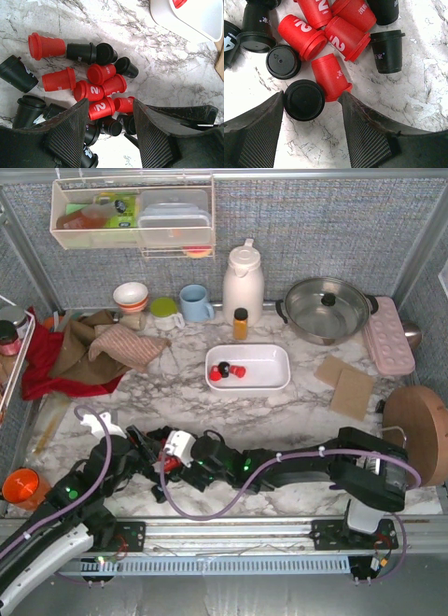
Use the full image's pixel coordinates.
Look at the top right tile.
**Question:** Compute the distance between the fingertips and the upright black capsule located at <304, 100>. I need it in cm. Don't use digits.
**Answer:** one centimetre

